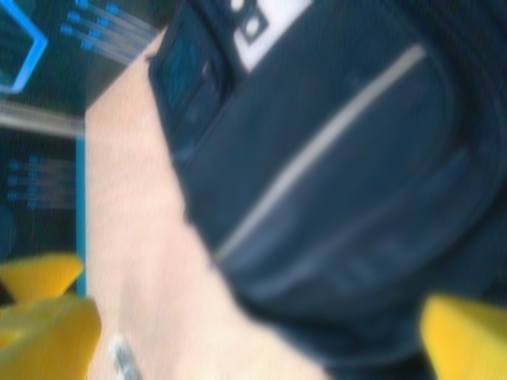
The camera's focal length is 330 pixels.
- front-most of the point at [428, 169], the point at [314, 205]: the point at [428, 169]
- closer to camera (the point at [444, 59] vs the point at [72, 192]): the point at [444, 59]
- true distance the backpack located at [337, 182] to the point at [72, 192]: 81 cm
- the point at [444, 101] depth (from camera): 18 cm
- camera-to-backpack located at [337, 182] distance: 21 cm
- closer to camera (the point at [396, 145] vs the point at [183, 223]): the point at [396, 145]
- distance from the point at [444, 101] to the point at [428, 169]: 4 cm
